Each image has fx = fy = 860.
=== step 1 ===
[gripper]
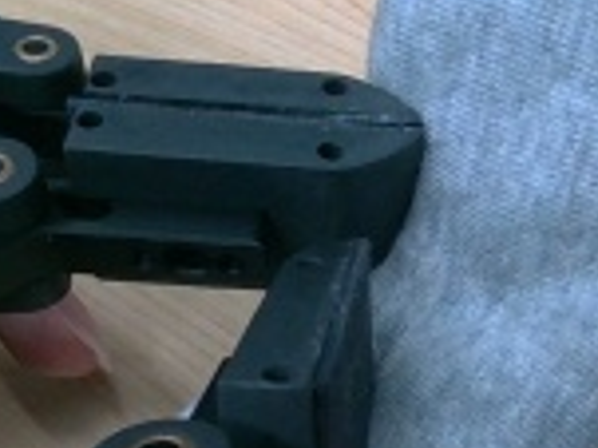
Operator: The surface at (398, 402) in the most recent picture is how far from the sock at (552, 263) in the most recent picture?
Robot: Around 0.023 meters.
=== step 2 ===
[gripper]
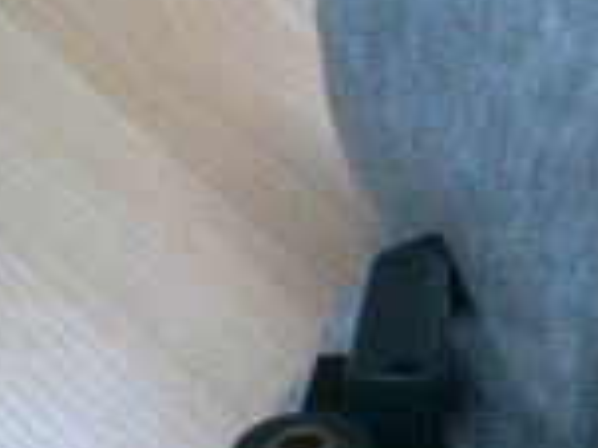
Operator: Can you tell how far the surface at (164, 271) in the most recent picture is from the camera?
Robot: Around 0.143 meters.
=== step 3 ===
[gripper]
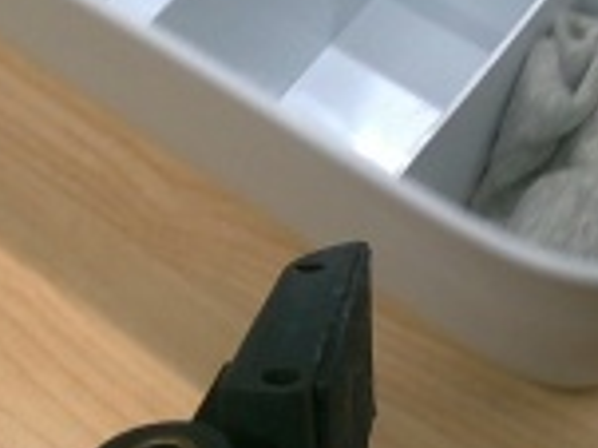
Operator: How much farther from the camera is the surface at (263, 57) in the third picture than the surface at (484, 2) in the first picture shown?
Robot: 0.129 meters.
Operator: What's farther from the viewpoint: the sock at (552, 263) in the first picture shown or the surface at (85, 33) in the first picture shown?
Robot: The surface at (85, 33) in the first picture shown.
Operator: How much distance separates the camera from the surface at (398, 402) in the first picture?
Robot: Around 0.091 meters.
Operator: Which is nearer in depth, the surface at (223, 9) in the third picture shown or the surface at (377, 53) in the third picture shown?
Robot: The surface at (223, 9) in the third picture shown.
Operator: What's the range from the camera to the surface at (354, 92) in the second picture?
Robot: Around 0.092 meters.
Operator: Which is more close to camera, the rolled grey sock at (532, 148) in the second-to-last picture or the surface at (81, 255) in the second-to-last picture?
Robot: The rolled grey sock at (532, 148) in the second-to-last picture.
